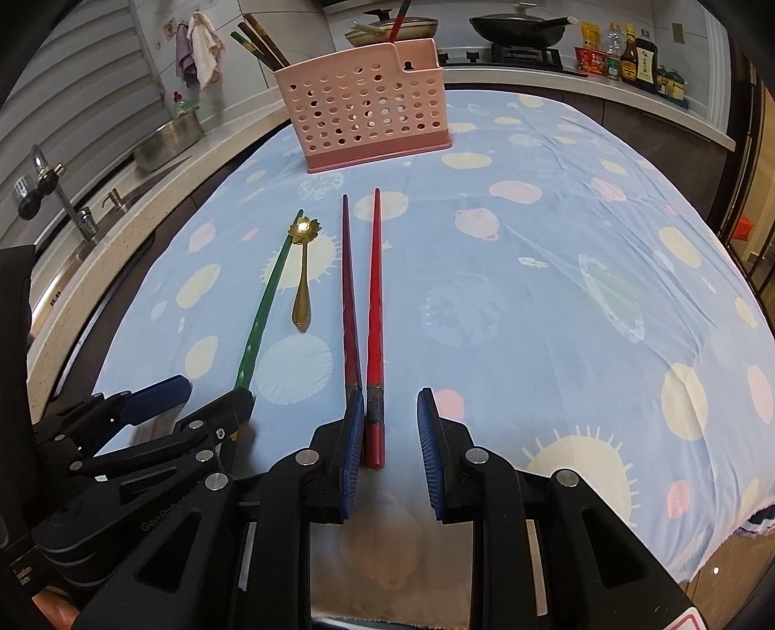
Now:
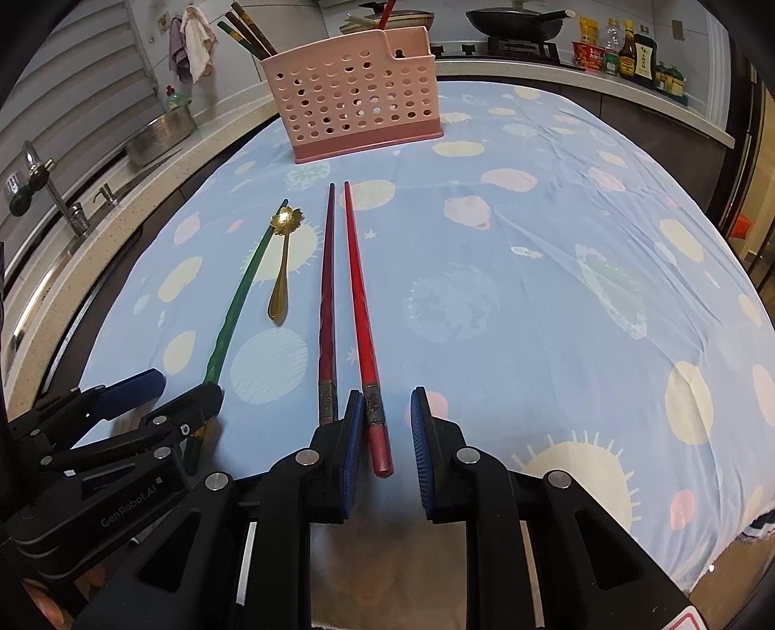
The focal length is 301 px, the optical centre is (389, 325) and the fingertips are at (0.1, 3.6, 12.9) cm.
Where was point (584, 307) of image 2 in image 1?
[586, 314]
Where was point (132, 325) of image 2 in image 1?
[150, 330]
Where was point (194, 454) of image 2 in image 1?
[229, 457]
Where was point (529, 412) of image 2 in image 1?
[535, 410]
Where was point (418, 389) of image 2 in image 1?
[425, 390]
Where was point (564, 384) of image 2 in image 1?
[567, 383]
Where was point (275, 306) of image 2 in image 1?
[299, 313]
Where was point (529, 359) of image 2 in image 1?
[535, 362]
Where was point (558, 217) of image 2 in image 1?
[562, 228]
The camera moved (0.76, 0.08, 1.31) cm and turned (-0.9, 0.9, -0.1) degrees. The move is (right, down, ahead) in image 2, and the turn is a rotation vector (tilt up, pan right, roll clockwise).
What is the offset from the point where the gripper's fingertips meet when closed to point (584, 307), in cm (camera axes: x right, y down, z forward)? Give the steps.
In image 1: (586, 314)
Lens distortion: too large to triangulate
Depth by eye ≈ 13.8 cm
Right of the camera ≈ 10.5 cm
Down from the camera ≈ -1.0 cm
From the fingertips = (right, down, depth) − fingertips = (10.5, -1.0, 13.8) − (0.1, 3.6, 12.9) = (10.4, -4.6, 0.9) cm
Is that point where the fingertips would close? no
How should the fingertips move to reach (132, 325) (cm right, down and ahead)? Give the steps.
In image 1: (150, 330)
Lens distortion: too large to triangulate
Depth by eye ≈ 20.3 cm
Right of the camera ≈ -23.8 cm
Down from the camera ≈ 0.0 cm
From the fingertips = (right, down, depth) − fingertips = (-23.8, 0.0, 20.3) − (0.1, 3.6, 12.9) = (-23.9, -3.6, 7.4) cm
Is that point where the fingertips would close? no
